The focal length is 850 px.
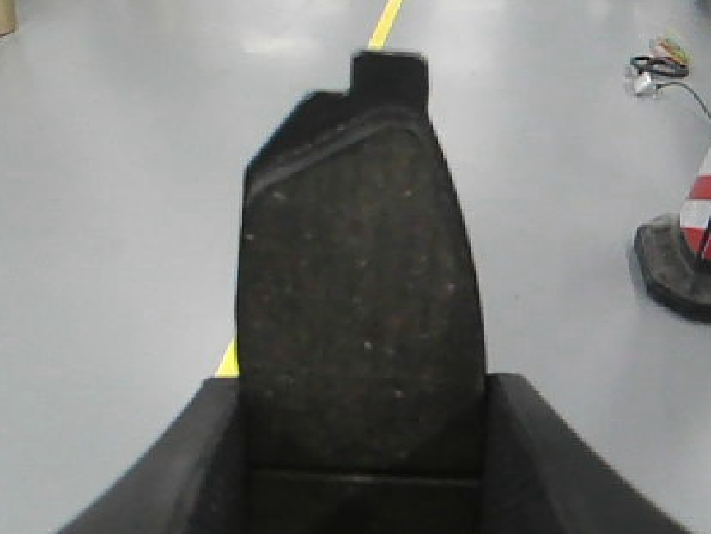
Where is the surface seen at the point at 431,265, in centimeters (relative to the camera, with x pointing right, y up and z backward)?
(1.1, 0.0, -11.8)

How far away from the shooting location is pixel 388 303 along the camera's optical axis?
11.9cm

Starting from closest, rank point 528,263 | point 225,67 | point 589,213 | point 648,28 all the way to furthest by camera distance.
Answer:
point 528,263 → point 589,213 → point 225,67 → point 648,28

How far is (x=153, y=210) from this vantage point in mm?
2156

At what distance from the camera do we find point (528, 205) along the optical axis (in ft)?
7.292

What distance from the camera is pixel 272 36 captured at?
3242 millimetres

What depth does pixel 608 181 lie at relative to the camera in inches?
91.86

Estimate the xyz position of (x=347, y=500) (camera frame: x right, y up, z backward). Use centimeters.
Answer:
(-0.1, -3.3, -12.2)

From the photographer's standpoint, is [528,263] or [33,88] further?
[33,88]

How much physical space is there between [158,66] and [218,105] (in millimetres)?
430

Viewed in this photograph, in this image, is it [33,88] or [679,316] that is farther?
[33,88]

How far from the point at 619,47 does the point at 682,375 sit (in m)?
1.902

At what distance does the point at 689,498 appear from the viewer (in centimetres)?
143.0

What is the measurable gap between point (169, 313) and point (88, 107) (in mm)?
1169

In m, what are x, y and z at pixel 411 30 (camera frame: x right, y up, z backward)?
(0.223, 0.948, -3.353)

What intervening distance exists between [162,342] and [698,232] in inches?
45.83

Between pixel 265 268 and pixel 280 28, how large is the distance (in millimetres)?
3368

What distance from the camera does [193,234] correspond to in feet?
6.773

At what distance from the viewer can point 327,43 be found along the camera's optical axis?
10.464 ft

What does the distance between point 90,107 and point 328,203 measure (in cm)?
275.3

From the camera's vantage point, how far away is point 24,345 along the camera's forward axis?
5.617 ft

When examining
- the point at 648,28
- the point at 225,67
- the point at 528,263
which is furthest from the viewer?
the point at 648,28

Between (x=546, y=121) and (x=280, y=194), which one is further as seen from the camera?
(x=546, y=121)
